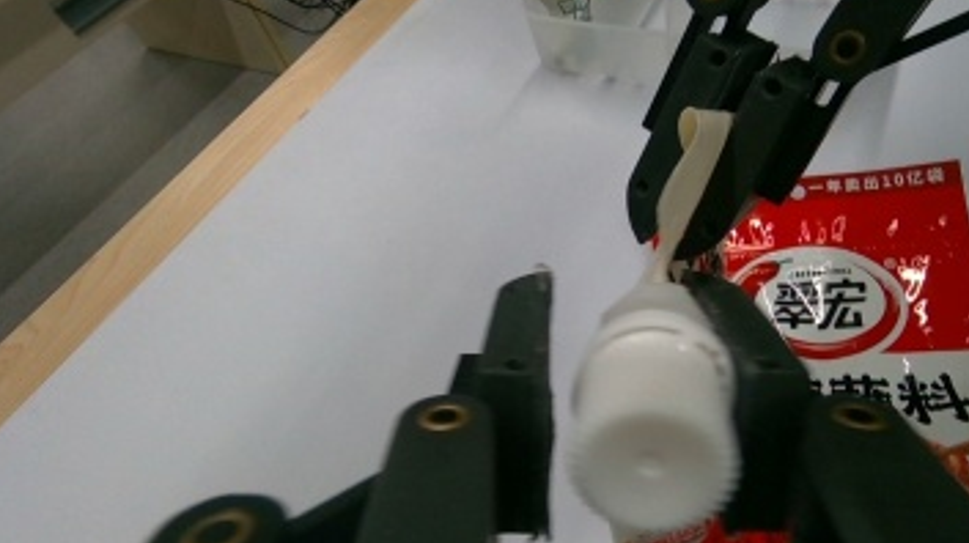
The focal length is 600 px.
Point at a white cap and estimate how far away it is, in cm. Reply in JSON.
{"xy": [654, 451], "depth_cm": 7.0}
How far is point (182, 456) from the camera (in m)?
0.307
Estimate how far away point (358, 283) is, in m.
0.356
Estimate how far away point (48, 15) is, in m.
1.127
